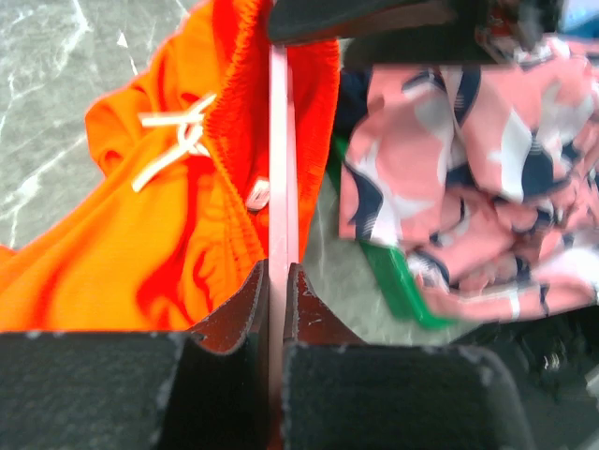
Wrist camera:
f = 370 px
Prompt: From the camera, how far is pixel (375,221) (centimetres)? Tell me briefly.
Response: In this image, the depth of pixel (375,221) is roughly 30.6cm.

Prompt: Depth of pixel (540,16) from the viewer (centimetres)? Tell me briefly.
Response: Along the camera's viewing axis, pixel (540,16) is 13.1cm out.

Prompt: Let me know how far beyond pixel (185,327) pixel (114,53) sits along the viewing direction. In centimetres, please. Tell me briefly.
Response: Compared with pixel (185,327), pixel (114,53) is farther from the lens by 13.5cm.

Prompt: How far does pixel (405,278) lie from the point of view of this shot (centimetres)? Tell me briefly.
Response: Along the camera's viewing axis, pixel (405,278) is 29.5cm out.

